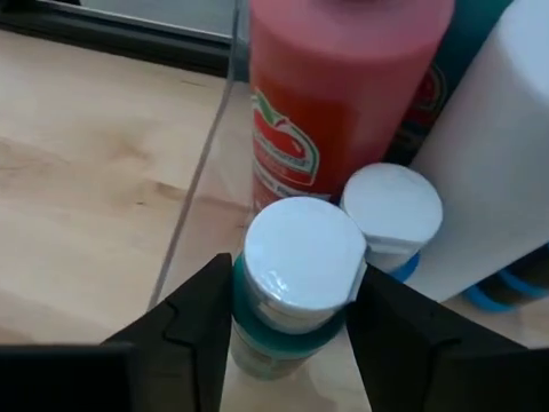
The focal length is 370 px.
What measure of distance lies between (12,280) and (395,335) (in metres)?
0.21

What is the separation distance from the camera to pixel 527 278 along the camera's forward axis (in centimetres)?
15.5

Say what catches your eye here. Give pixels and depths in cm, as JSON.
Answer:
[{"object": "small blue-green bottle", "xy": [297, 280], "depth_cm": 8.1}]

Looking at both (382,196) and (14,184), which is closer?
(382,196)

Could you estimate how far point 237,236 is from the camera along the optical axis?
210 mm

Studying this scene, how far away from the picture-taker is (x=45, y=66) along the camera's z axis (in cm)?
27.1

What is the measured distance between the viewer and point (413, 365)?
0.220 ft

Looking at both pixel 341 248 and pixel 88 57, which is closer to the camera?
pixel 341 248

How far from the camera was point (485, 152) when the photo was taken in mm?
95

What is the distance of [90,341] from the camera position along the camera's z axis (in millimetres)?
181

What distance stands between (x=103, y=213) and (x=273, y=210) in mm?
160

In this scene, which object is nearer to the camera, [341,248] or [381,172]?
[341,248]

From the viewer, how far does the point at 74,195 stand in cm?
22.0

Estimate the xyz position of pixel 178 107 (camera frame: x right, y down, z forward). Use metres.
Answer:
(-0.066, -0.069, 0.254)

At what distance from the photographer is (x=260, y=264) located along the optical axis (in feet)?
0.27

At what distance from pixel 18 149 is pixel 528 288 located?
0.965ft

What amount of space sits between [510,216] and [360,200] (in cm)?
4.0

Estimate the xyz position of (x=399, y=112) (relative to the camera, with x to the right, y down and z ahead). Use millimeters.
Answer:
(34, -25, 104)
